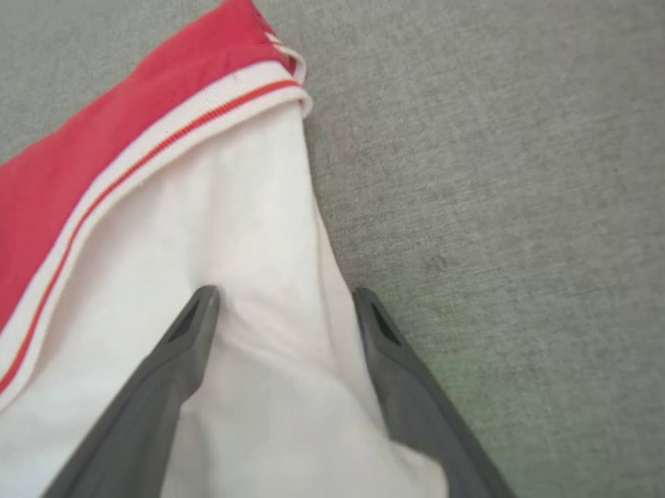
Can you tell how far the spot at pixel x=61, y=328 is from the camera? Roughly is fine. About 10 cm.
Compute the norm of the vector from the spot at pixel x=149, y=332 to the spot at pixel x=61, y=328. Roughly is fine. About 3 cm.
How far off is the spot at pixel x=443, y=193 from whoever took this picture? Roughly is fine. About 11 cm.
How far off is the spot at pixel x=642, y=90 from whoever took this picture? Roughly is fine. About 11 cm.
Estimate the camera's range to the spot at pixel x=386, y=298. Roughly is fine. About 10 cm.
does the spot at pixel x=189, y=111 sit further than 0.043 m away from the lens Yes.
